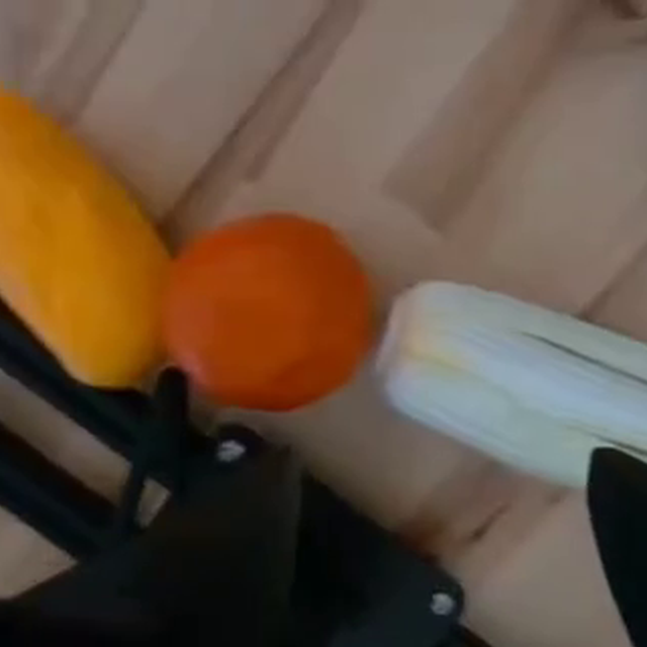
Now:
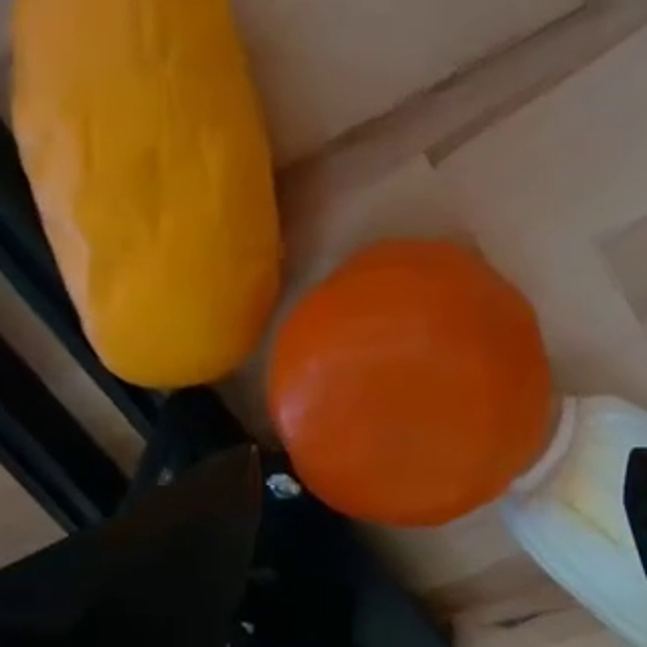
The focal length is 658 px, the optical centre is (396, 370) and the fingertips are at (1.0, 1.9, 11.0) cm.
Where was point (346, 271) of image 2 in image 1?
[196, 245]
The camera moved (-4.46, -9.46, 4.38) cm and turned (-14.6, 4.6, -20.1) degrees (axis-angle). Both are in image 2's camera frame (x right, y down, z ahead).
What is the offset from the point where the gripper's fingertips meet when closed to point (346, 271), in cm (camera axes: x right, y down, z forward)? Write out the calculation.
Same point in image 1: (196, 245)
Lens distortion: small
With the camera's turn undone = (196, 245) rotated by (14.6, -4.6, 20.1) degrees = (208, -27)
Shift in y = -27 - 271 = -298 px
Pixels from centre = -27 - 370 = -397 px
Depth = (focal length * move down - pixels from centre * move ahead) / shift = (658 * (-9.46) - (-397) * 4.38) / (-298) = (-6224.68 - (-1738.86)) / (-298) = -4485.82 / (-298) = 15.1 cm
Right of the camera = (x - centre x) * depth / focal length = (346 - 396) * 15.1 / 658 = -1.1 cm
Down from the camera = (y - centre y) * depth / focal length = (271 - 370) * 15.1 / 658 = -2.3 cm
From the fingertips = (right, down, depth) - fingertips = (-1.1, -2.3, 15.1) - (1.0, 1.9, 11.0) = (-2.1, -4.2, 4.1) cm
Between the fingers? no
